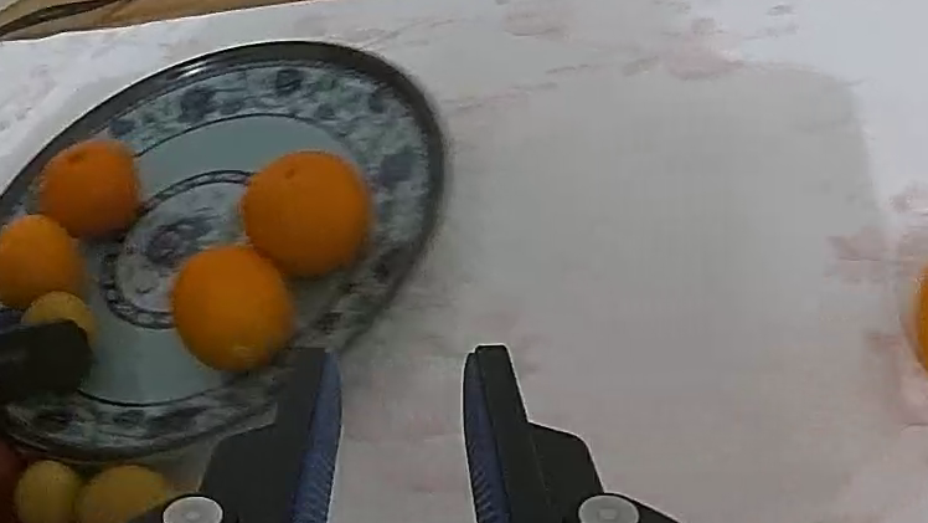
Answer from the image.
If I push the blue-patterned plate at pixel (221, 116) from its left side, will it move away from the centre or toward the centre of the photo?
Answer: toward the centre
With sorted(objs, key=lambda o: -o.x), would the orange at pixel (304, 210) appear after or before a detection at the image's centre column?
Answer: after
